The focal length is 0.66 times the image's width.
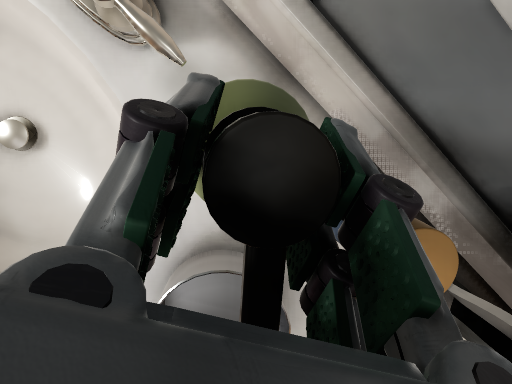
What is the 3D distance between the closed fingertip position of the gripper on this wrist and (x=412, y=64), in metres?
0.14

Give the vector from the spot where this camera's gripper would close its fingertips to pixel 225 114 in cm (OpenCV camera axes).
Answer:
(-1.3, -2.7, 1.7)

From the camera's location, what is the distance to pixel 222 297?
39.2 centimetres

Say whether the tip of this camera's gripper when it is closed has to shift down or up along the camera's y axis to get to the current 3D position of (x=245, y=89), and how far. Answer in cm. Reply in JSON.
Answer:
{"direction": "up", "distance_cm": 4.2}

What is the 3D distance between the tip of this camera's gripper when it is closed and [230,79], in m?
0.24

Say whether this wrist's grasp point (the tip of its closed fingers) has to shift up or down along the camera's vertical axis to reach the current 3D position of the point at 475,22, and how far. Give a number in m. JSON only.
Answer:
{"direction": "up", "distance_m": 0.064}

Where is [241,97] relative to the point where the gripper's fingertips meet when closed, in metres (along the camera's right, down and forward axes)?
(-0.006, -0.036, 0.025)

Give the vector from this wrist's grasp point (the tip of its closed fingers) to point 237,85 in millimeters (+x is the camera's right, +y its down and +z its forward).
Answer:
(-8, -45, 35)

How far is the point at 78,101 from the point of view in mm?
436

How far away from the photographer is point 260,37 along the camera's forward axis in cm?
32.6

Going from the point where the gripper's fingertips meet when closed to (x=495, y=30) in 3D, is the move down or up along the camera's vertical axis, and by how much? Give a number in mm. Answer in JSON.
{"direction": "up", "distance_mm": 59}

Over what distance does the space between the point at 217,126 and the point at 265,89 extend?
51 millimetres

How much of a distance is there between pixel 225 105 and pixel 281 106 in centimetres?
2.5

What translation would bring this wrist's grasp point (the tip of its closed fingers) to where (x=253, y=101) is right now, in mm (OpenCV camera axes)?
(-1, -33, 21)

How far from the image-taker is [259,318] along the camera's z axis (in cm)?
10.2

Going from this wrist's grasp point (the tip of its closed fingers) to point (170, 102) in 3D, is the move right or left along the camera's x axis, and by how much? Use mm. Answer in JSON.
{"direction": "left", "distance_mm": 24}

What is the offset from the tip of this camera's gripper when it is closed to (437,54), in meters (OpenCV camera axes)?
(0.095, -0.065, 0.050)

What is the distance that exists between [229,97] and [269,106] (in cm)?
2.0

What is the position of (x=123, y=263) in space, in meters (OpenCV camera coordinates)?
(-0.017, 0.009, 0.043)

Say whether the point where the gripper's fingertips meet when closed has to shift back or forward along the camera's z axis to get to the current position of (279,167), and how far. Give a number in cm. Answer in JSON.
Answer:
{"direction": "back", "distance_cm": 3.8}
